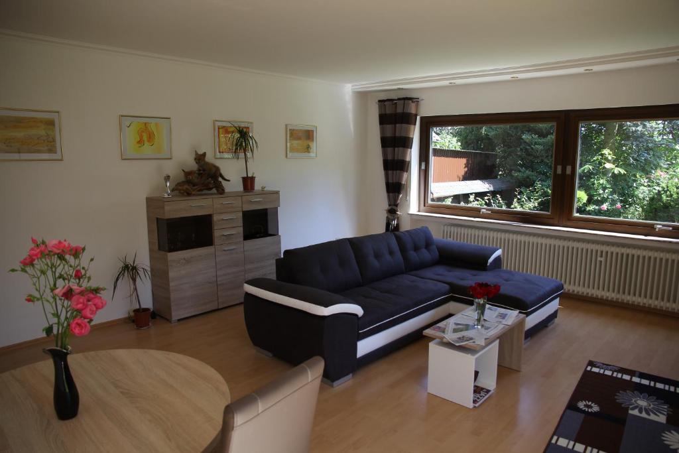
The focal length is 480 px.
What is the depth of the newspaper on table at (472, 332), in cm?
325.6
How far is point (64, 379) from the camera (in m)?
1.61
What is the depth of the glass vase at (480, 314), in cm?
335.4
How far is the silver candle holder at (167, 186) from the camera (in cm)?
460.2
